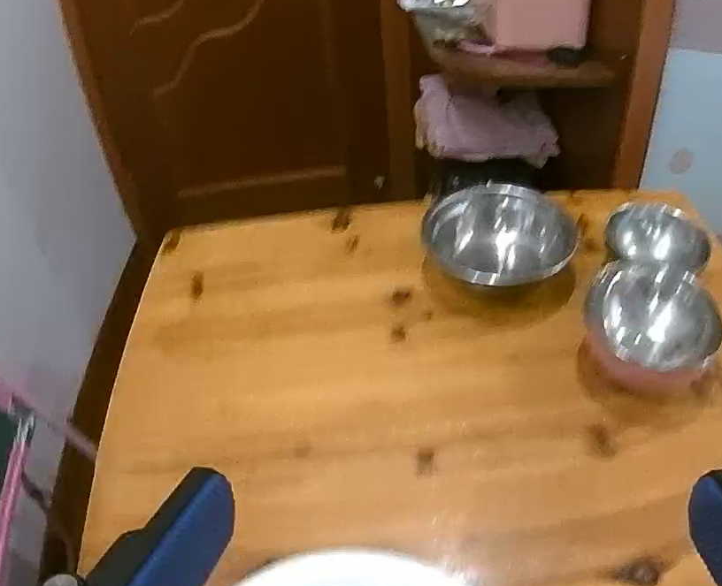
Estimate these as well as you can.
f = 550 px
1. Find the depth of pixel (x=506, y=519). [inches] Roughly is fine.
14 in
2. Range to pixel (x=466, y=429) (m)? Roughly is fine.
0.41 m
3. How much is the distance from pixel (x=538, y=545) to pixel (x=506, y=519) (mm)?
30 mm
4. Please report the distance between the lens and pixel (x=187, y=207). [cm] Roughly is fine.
166 cm
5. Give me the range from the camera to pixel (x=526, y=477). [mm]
373 mm
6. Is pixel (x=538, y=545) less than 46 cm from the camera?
yes
